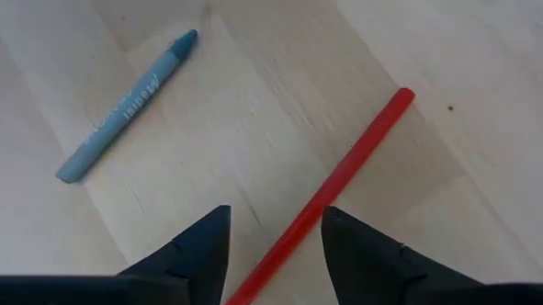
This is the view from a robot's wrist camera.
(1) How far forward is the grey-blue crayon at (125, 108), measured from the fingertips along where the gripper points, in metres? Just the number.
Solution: 0.039
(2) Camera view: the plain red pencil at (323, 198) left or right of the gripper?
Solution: right
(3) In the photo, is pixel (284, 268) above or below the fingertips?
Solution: below
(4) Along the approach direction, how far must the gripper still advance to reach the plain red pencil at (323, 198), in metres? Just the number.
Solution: 0.017
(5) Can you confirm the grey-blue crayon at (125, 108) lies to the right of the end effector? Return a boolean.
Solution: false
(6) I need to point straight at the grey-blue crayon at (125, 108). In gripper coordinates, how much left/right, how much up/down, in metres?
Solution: 0.068 to the left, 0.035 up
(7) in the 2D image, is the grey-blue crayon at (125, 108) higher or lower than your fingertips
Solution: higher
